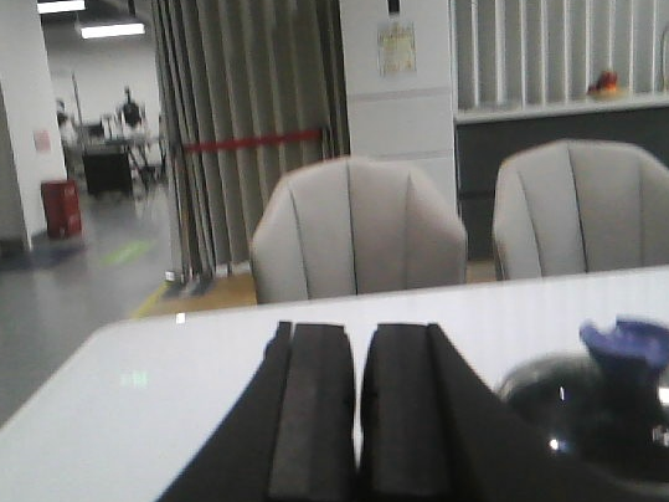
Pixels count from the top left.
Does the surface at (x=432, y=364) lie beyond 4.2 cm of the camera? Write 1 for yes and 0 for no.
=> 1
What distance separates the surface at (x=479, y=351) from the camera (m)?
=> The camera sees the surface at (x=479, y=351) at a depth of 0.713 m.
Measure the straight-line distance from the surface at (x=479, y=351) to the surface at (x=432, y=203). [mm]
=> From the surface at (x=479, y=351) to the surface at (x=432, y=203) it is 684 mm.
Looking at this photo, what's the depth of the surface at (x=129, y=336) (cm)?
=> Along the camera's viewing axis, the surface at (x=129, y=336) is 83.5 cm out.
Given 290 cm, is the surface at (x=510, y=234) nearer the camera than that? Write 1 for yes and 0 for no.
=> 1
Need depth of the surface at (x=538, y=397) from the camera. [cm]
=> Measured from the camera, the surface at (x=538, y=397) is 42.7 cm away.
